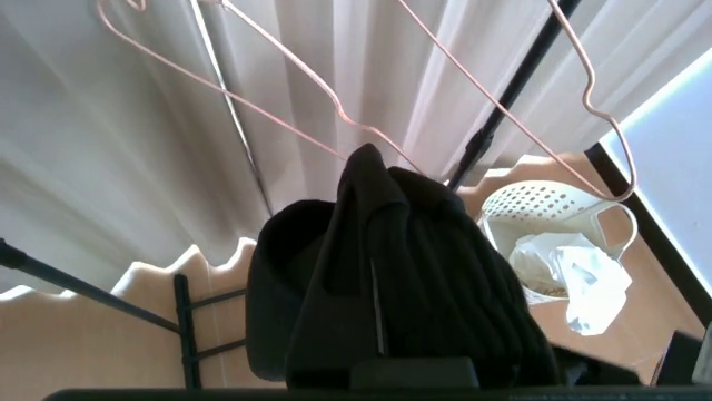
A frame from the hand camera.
Judging by eye, pixel [652, 335] is 1.294 m from the camera.
The direct distance between pixel [485, 60] and pixel [402, 107] works out to 0.219 m.
Measured from the camera, the farther of pixel [447, 89] and pixel [422, 143] is pixel [422, 143].
